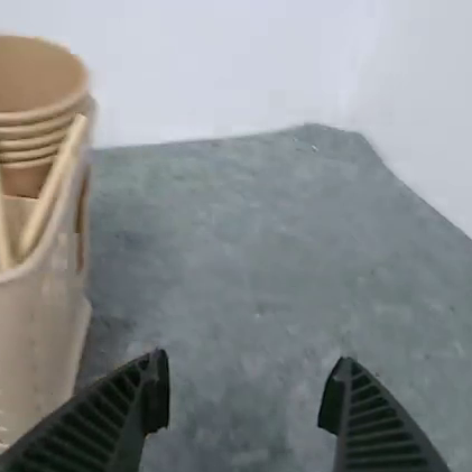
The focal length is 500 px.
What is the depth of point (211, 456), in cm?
29.7
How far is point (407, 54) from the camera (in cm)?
52.7
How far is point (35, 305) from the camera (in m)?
0.189
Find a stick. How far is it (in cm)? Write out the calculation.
Position in the image: (70, 146)
Edge pixels: (20, 256), (84, 116)
Size in pixels = sqrt((84 - 20)**2 + (256 - 116)**2) = 154 px
True size ~ 6.9 cm
Distance = focal length * true size / size in pixels = 500 * 6.9 / 154 = 22.4 cm
